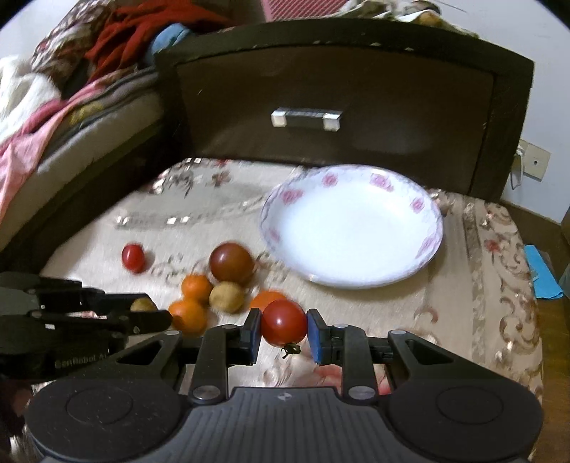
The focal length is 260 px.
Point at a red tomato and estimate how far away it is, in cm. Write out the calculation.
Location: (283, 322)
Edge pixels: (284, 298), (284, 346)
Size in pixels = 346 - 298 = 48 px
Physical size ~ 2.5 cm
Depth = focal length * physical size / size in pixels = 260 * 2.5 / 48 = 13.5 cm
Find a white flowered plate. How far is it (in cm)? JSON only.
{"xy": [423, 249], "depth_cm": 21.5}
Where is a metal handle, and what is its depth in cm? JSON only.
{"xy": [306, 118], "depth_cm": 30.0}
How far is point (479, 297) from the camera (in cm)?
19.4
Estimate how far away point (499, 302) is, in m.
0.184
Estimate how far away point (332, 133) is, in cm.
31.9
